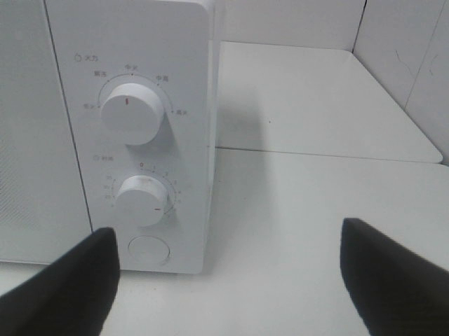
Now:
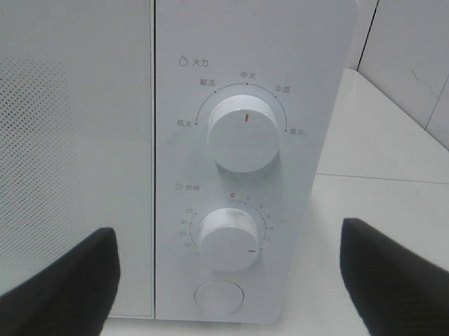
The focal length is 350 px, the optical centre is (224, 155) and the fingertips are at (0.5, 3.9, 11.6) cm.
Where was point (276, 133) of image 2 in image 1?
[154, 113]
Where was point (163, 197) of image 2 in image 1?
[86, 166]
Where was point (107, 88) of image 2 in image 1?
[24, 79]
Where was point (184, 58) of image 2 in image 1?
[78, 55]
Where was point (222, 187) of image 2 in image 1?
[131, 158]
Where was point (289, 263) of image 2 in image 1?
[201, 222]
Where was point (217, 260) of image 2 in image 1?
[130, 216]
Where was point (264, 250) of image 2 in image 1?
[178, 210]
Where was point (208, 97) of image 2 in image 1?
[103, 85]
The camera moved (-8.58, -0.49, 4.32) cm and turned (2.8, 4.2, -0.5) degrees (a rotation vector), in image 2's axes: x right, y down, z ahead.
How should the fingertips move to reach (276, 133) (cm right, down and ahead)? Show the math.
Same point in image 1: (154, 113)
Lens distortion: small
Without the rotation = (154, 113) rotated by (-2.8, -4.2, 0.5) degrees = (128, 129)
Shift in x = 128 − 276 = -148 px
Pixels from centre = 128 − 224 = -96 px
Depth = (focal length × move right − pixels from centre × move ahead) / shift = (350 × (-8.58) − (-96) × 4.32) / (-148) = (-3003 − (-414.72)) / (-148) = -2588.28 / (-148) = 17.5 cm
Right of the camera = (x − centre x) × depth / focal length = (276 − 224) × 17.5 / 350 = 2.6 cm
Down from the camera = (y − centre y) × depth / focal length = (133 − 155) × 17.5 / 350 = -1.1 cm
From the fingertips = (right, down, depth) − fingertips = (2.6, -1.1, 17.5) − (0.5, 3.9, 11.6) = (2.1, -5.0, 5.9) cm
Between the fingers? no
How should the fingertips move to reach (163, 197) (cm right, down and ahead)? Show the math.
Same point in image 1: (86, 166)
Lens distortion: small
Without the rotation = (86, 166) rotated by (-2.8, -4.2, 0.5) degrees = (55, 182)
Shift in x = 55 − 163 = -108 px
Pixels from centre = 55 − 224 = -169 px
Depth = (focal length × move right − pixels from centre × move ahead) / shift = (350 × (-8.58) − (-169) × 4.32) / (-108) = (-3003 − (-730.08)) / (-108) = -2272.92 / (-108) = 21.0 cm
Right of the camera = (x − centre x) × depth / focal length = (163 − 224) × 21.0 / 350 = -3.7 cm
Down from the camera = (y − centre y) × depth / focal length = (197 − 155) × 21.0 / 350 = 2.5 cm
From the fingertips = (right, down, depth) − fingertips = (-3.7, 2.5, 21.0) − (0.5, 3.9, 11.6) = (-4.2, -1.4, 9.4) cm
Between the fingers? no
